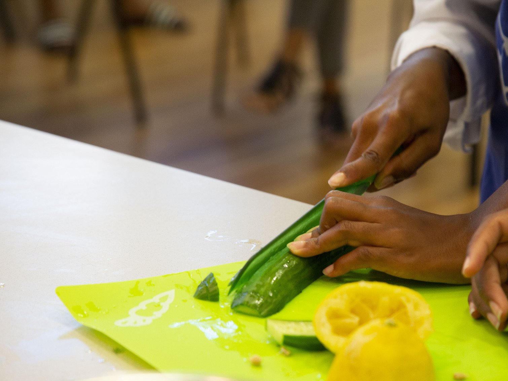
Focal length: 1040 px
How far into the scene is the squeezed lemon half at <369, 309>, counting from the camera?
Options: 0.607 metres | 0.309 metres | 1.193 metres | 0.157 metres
0.607 metres
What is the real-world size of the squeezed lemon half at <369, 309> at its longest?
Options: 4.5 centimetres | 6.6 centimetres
6.6 centimetres
